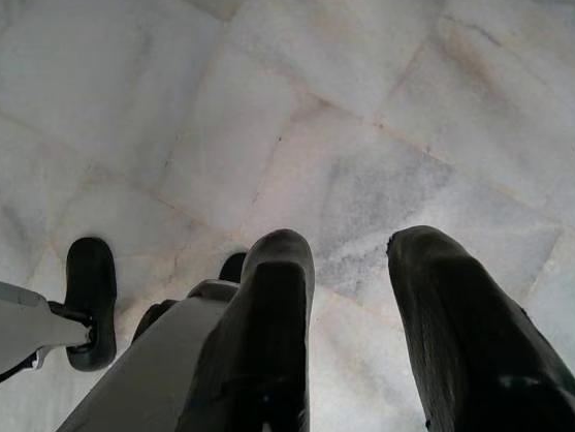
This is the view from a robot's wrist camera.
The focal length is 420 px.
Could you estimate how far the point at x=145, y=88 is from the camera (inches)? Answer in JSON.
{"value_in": 26.5}

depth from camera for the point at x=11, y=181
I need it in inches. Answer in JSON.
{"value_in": 26.9}

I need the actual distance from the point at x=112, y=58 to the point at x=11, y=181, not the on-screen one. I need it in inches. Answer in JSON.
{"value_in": 10.2}

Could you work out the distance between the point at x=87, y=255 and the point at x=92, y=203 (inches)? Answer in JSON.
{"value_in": 3.4}

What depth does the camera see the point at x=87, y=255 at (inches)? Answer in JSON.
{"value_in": 25.7}

